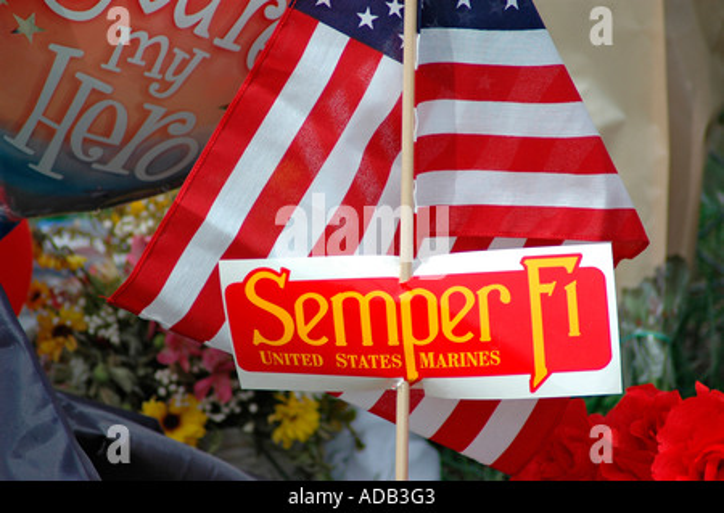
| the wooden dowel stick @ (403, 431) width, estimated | 8 millimeters |
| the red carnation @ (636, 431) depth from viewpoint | 967 millimeters |
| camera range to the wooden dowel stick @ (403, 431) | 895 millimeters |
